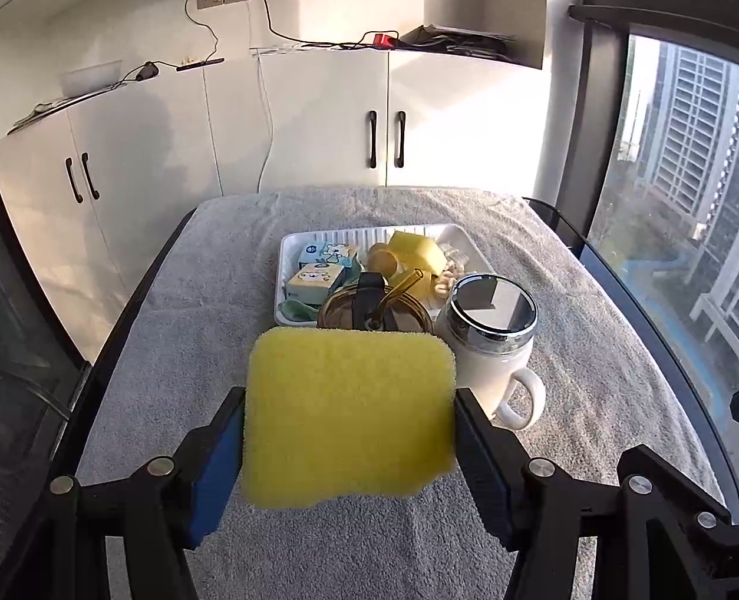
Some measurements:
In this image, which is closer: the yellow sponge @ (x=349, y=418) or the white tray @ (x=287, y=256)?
The yellow sponge.

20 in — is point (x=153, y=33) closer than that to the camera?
No.

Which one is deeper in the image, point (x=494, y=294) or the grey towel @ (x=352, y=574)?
Point (x=494, y=294).

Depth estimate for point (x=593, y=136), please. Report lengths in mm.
~662 mm.

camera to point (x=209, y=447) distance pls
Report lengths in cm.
~7.9 cm.

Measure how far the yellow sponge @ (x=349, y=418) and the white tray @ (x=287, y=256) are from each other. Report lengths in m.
~0.407 m.

